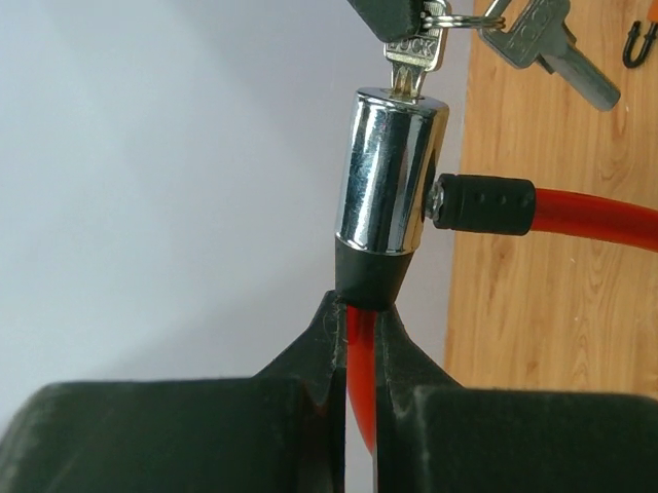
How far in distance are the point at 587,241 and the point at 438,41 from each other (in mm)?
428

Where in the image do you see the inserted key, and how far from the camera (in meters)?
(413, 49), 0.105 meters

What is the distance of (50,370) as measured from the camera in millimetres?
651

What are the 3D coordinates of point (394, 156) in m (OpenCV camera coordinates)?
(0.016, -0.022, 0.110)

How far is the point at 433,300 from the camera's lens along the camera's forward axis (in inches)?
29.93

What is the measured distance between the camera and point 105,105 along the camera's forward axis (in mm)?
658

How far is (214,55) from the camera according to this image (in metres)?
0.682

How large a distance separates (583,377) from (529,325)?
4.05 inches

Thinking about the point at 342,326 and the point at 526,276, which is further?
the point at 526,276

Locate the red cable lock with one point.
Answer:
(630, 218)

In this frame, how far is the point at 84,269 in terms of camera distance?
658 millimetres

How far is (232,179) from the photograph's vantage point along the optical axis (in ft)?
2.270

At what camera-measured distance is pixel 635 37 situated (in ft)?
1.328

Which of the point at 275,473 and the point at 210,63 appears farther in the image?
the point at 210,63

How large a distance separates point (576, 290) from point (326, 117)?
17.76 inches

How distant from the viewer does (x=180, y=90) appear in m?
0.675

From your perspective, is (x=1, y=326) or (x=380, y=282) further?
(x=1, y=326)

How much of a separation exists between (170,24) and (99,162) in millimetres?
227

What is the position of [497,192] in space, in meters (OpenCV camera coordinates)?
(0.047, -0.015, 0.120)
